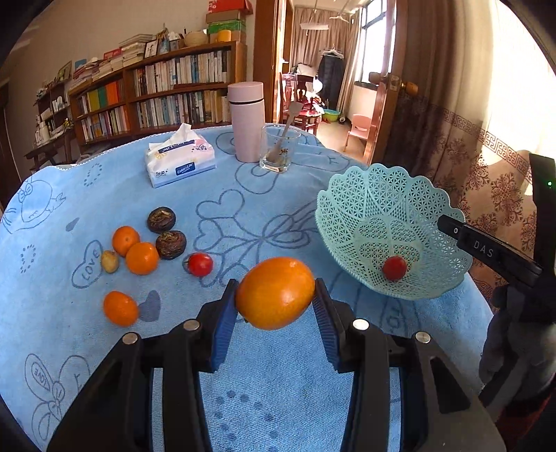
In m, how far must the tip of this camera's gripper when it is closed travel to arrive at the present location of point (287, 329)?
0.08

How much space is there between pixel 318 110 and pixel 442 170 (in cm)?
277.4

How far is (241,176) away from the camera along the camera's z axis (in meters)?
0.37

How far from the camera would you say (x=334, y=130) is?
129.40 inches

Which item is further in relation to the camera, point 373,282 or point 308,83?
point 308,83

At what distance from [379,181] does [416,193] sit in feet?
0.21

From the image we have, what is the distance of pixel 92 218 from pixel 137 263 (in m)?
0.18

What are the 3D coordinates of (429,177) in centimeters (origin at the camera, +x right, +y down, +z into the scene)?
(64.6, -22.0, 71.2)

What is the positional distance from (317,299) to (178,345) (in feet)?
0.23

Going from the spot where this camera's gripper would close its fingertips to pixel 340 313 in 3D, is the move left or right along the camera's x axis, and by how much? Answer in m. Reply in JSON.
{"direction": "right", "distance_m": 0.028}

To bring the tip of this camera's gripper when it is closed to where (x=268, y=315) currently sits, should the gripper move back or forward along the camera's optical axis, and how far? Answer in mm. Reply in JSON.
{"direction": "back", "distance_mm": 34}

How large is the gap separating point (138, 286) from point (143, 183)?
0.736 feet

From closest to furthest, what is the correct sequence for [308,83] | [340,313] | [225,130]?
1. [340,313]
2. [225,130]
3. [308,83]

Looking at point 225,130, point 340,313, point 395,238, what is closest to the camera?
point 340,313

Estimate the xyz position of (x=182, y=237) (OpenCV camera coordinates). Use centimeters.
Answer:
(-11.3, 1.0, 24.3)

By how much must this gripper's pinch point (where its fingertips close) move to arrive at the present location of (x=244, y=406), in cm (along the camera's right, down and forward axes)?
(-2.6, 11.2, 0.0)

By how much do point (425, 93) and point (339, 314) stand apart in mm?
1107

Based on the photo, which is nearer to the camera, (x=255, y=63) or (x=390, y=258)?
(x=390, y=258)

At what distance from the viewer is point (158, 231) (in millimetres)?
255

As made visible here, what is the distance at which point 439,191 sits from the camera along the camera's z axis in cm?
24.6

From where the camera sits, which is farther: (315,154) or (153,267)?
(315,154)

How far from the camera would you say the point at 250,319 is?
99mm

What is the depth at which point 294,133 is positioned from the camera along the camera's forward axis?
387 millimetres

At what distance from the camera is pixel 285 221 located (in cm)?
29.6

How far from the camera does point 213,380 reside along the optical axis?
146mm

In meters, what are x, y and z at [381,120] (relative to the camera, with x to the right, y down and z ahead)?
(0.365, -0.374, 0.605)

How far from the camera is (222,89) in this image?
1.04 m
